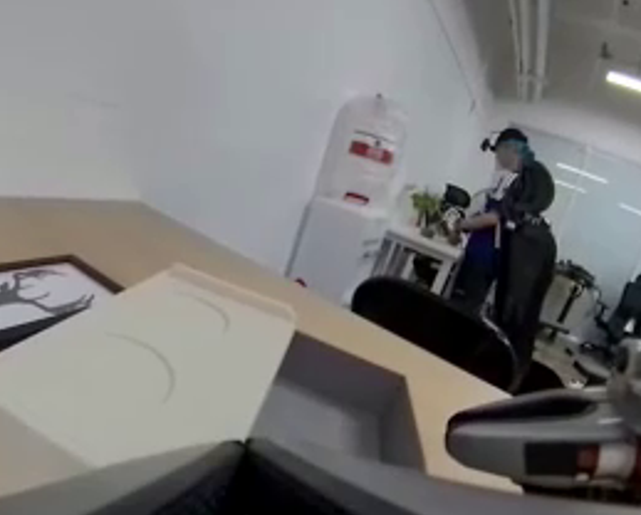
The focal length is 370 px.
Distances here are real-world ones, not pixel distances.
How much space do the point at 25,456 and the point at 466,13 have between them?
10.976 ft

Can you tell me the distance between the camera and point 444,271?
6.787 feet

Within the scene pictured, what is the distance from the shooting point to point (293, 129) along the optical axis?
1.357 metres

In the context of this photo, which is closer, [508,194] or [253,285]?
[253,285]

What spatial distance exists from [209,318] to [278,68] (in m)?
1.113

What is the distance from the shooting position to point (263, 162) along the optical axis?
4.204 ft

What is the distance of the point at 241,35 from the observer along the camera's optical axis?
98.3 centimetres

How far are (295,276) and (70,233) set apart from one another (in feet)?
3.911

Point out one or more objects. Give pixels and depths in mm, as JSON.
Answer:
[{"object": "box", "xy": [115, 377], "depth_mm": 170}]

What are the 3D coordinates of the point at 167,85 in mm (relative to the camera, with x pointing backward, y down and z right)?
(-844, -446, -373)

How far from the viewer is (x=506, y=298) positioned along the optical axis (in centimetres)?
136.4

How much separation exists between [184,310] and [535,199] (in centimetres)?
124.1

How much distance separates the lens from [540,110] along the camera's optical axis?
4.151 metres

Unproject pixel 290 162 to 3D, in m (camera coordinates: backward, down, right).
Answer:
(-1.412, -0.366, -0.106)

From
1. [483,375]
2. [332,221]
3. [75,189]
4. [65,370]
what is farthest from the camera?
[332,221]

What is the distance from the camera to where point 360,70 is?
1.597 m

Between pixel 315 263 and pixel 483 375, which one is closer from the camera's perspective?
pixel 483 375

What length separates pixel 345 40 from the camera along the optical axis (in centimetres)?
142.4
